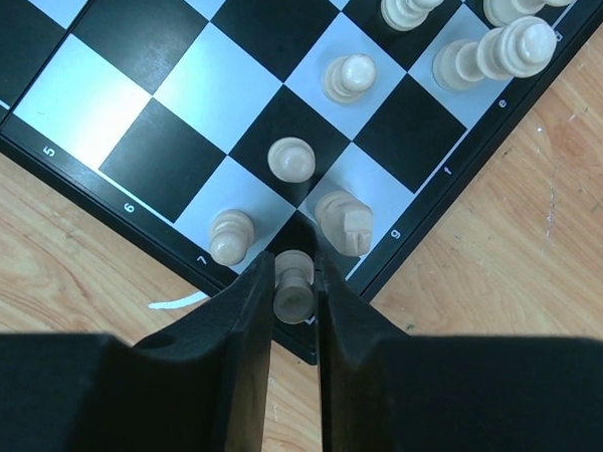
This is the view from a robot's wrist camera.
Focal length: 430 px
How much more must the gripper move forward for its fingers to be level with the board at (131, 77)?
4.5 centimetres
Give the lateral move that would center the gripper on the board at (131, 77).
left: 5.5 centimetres
